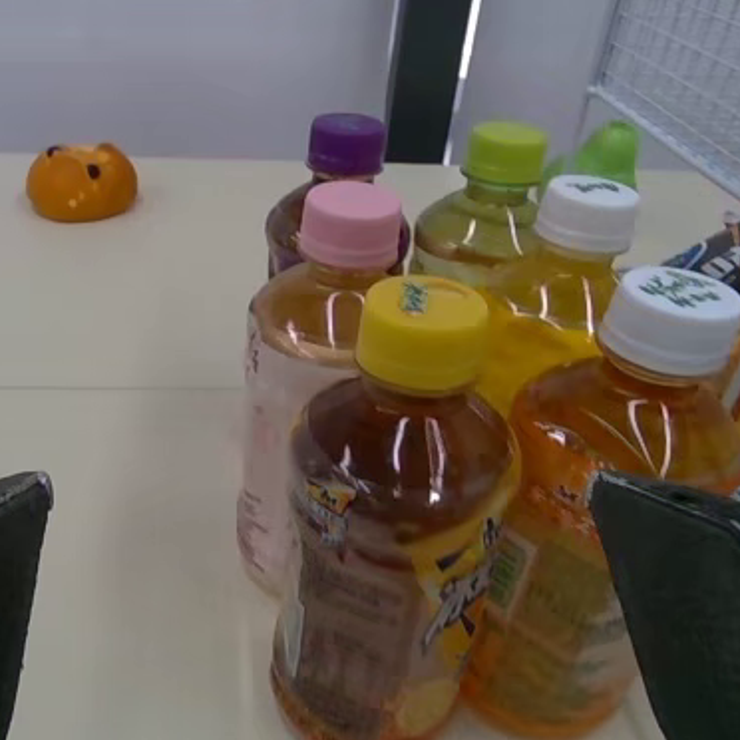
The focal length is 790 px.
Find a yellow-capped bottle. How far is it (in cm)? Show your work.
Position in the image: (396, 522)
Opposite edges: (293, 511), (499, 529)
Apparent size = √((499 − 293)² + (529 − 511)²) = 207 px
Actual size ≈ 5.5 cm
Distance = focal length × actual size / apparent size = 790 × 5.5 / 207 = 21.0 cm
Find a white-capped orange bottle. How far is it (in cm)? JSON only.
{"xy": [554, 577], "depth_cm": 21.7}
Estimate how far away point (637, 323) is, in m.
0.193
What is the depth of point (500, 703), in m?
0.256
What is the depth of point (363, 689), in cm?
23.1
